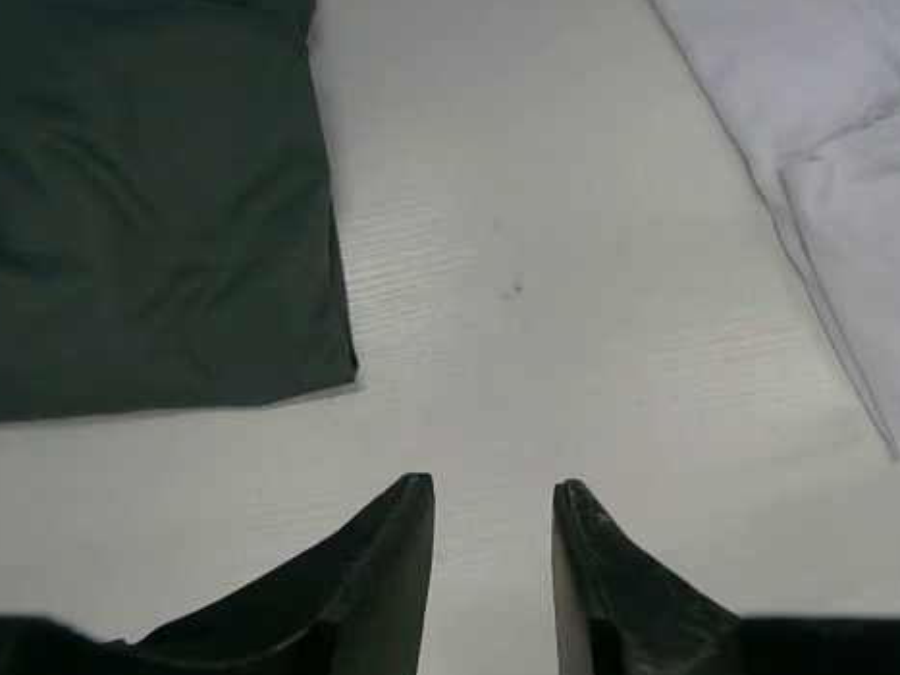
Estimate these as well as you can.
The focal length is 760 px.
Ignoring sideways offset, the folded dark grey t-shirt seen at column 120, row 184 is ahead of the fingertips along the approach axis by 201 millimeters.
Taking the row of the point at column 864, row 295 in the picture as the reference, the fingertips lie below it.
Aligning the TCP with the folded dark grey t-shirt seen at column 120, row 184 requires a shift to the left.
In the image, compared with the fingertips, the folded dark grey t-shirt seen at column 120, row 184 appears higher.
